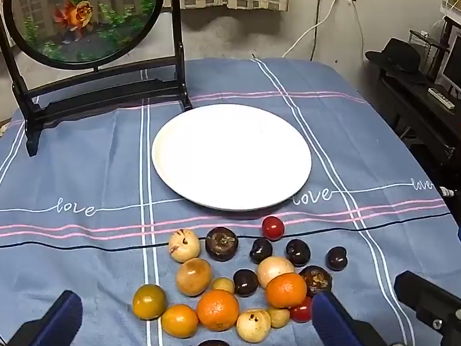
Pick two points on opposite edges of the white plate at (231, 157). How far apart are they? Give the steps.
Physical size ≈ 25.8 cm
Opposite edges: (151, 157), (311, 157)
Size in the image = 311 − 151 = 160 px
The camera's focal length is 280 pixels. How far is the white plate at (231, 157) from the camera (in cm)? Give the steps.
Depth = focal length × physical size ÷ size in the image = 280 × 25.8 ÷ 160 = 45.1 cm
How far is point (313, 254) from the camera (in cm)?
35.1
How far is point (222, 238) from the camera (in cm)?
35.2
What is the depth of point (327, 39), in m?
1.042
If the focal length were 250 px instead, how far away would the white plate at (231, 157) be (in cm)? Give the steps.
Depth = focal length × physical size ÷ size in the image = 250 × 25.8 ÷ 160 = 40.3 cm
